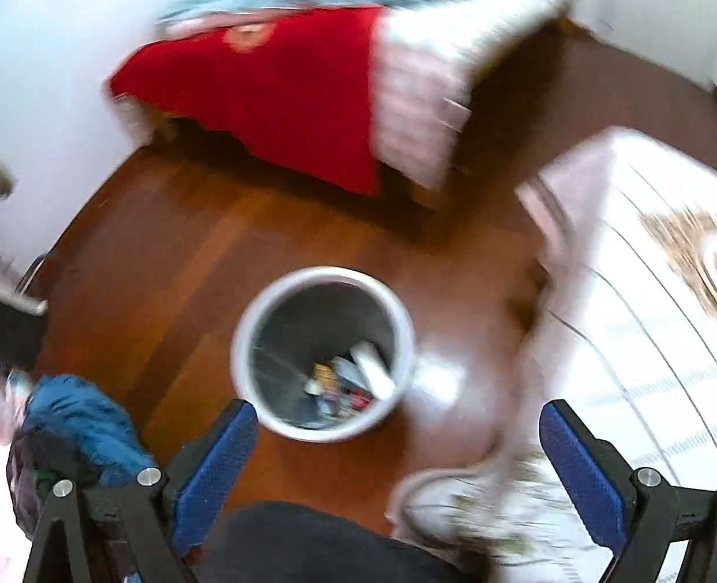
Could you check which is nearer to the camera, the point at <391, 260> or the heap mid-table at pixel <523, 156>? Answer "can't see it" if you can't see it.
can't see it
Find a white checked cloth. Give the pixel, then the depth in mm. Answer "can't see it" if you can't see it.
<682, 346>, 209 millimeters
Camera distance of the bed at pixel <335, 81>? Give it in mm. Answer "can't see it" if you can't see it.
637 millimeters
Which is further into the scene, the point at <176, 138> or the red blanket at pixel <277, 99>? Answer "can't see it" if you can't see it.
The point at <176, 138>
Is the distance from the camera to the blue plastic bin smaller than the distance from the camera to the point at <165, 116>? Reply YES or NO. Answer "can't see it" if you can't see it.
can't see it
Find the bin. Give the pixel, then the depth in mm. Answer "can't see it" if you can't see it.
<324, 352>, 646 millimeters
